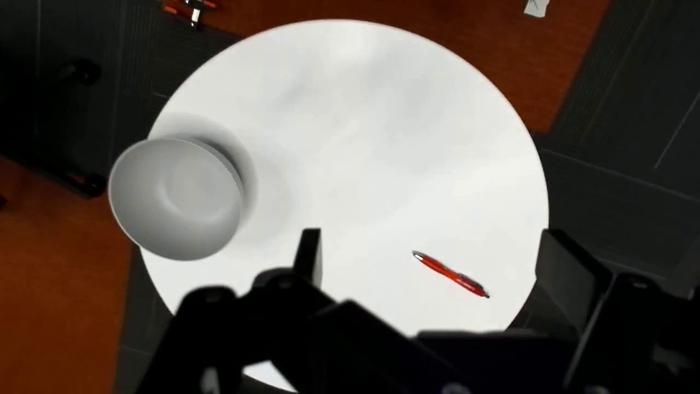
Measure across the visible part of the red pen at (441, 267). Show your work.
Physical size ≈ 14.0 cm
Opposite edges: (413, 251), (489, 295)
Size in the image = √((489 − 413)² + (295 − 251)²) = 88 px
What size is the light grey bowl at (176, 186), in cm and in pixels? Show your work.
Physical size ≈ 16.2 cm
Opposite edges: (175, 138), (175, 259)
Size in the image = 259 − 138 = 121 px
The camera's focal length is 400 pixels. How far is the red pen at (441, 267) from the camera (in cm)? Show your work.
Depth = focal length × physical size ÷ size in the image = 400 × 14.0 ÷ 88 = 63.6 cm
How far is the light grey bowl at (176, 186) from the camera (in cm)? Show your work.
Depth = focal length × physical size ÷ size in the image = 400 × 16.2 ÷ 121 = 53.6 cm
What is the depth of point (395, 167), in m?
0.554
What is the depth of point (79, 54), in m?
1.199
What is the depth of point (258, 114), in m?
0.538
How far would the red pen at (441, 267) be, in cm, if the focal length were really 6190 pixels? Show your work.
Depth = focal length × physical size ÷ size in the image = 6190 × 14.0 ÷ 88 = 984.8 cm
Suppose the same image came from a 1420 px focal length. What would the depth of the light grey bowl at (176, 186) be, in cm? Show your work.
Depth = focal length × physical size ÷ size in the image = 1420 × 16.2 ÷ 121 = 190.1 cm
